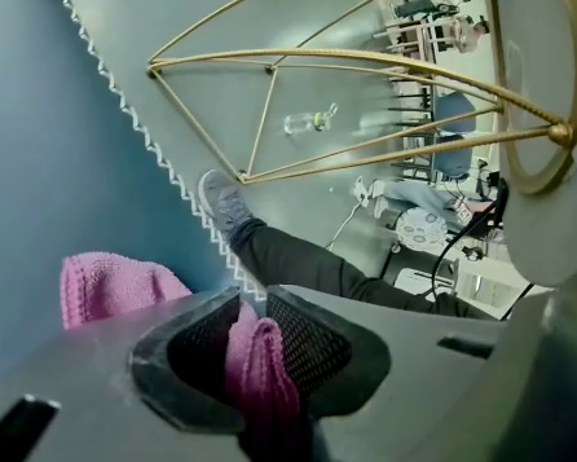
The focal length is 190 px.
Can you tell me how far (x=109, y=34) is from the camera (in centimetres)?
17.5

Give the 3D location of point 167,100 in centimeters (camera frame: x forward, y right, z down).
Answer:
(35.1, -29.5, -32.2)

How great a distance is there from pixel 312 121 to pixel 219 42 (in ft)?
1.469

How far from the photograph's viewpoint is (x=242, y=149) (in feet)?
1.872

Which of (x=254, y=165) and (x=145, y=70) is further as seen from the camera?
(x=254, y=165)

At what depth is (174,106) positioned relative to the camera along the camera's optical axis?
0.370m

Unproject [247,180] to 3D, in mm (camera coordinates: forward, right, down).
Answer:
(602, -130, -162)

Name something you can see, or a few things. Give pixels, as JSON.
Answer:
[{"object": "cloth", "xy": [114, 286]}]

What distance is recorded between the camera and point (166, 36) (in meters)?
0.273

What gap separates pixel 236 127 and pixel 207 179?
196 mm

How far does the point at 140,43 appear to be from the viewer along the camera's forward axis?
0.238 metres

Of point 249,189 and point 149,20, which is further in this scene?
point 249,189

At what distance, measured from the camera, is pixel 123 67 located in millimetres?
239

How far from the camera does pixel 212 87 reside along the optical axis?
1.400 ft

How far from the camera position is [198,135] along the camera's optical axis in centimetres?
44.7

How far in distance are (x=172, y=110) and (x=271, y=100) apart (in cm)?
36.9

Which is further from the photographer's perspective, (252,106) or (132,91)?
(252,106)

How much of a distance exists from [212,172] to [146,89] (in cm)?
28.4
